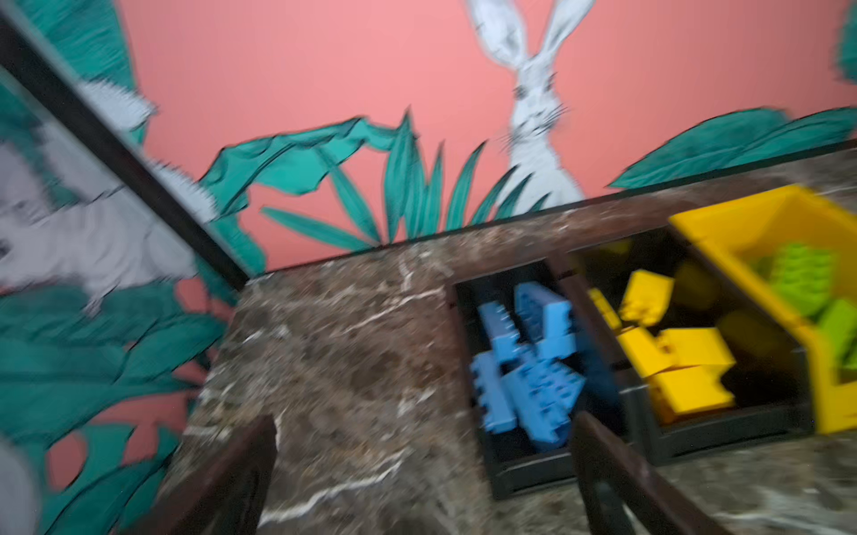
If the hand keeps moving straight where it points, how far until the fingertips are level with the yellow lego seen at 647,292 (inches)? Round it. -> 8 in
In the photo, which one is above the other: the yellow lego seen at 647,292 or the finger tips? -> the yellow lego seen at 647,292
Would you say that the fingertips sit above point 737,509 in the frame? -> yes
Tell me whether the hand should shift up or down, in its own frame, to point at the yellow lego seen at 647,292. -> down
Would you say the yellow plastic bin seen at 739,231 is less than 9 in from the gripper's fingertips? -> no
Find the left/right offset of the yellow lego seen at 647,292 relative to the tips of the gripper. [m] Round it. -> right: 0.24 m
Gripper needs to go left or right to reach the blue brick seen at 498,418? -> right
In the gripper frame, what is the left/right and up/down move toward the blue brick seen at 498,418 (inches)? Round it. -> right: 3 in / down: 6 in
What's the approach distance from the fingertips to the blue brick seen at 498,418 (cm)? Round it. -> 12 cm
